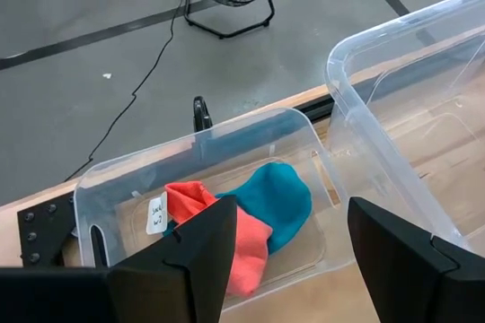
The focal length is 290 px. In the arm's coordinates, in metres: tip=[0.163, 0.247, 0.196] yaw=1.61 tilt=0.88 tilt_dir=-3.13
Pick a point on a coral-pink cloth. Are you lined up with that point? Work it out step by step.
Coral-pink cloth: at (189, 197)
Where the gripper would land, going straight down: (273, 286)
Error right in the image ≈ -0.081 m
Error up in the image ≈ 0.074 m
Image right, in the arm's axes = (cos(yaw), sin(yaw)) = (cos(1.61), sin(1.61)) = (-0.039, 0.999)
Image up, in the arm's axes = (-sin(yaw), cos(yaw)) = (-0.999, -0.039)
Move = error right · image right + error up · image up = -0.081 · (-0.039, 0.999) + 0.074 · (-0.999, -0.039) = (-0.071, -0.084) m
New position = tip + move = (0.163, 0.247) + (-0.071, -0.084) = (0.092, 0.163) m
Length of the move = √((-0.071)² + (-0.084)²) = 0.110 m
Lined up (within 0.02 m)? 0.110 ≥ 0.02, so no
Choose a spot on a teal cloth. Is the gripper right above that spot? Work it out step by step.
Teal cloth: at (274, 196)
Where the gripper would land, going straight down: (273, 286)
Error right in the image ≈ 0.000 m
Error up in the image ≈ 0.082 m
Image right, in the arm's axes = (cos(yaw), sin(yaw)) = (cos(1.61), sin(1.61)) = (-0.039, 0.999)
Image up, in the arm's axes = (-sin(yaw), cos(yaw)) = (-0.999, -0.039)
Move = error right · image right + error up · image up = 0.000 · (-0.039, 0.999) + 0.082 · (-0.999, -0.039) = (-0.082, -0.003) m
New position = tip + move = (0.163, 0.247) + (-0.082, -0.003) = (0.081, 0.244) m
Length of the move = √((-0.082)² + (-0.003)²) = 0.082 m
Lined up (within 0.02 m)? 0.082 ≥ 0.02, so no
